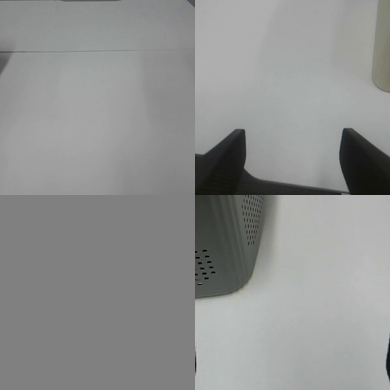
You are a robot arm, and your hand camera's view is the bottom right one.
Is the separation between the surface at column 264, row 243 and the camera under 0.8 m? (Y/N)
Y
So how far away from us is the surface at column 353, row 198 in this picture in meters?
~0.532 m
What distance separates the surface at column 364, row 197 from the camera in meters?
~0.532 m
What's the depth to the surface at column 373, row 336 in meters?
~0.389 m
Which object, the surface at column 212, row 203 or the surface at column 234, row 335, has more distance to the camera?
the surface at column 234, row 335
Any idea how far the surface at column 340, row 372 is from the surface at column 353, row 198 in meters?
~0.302 m
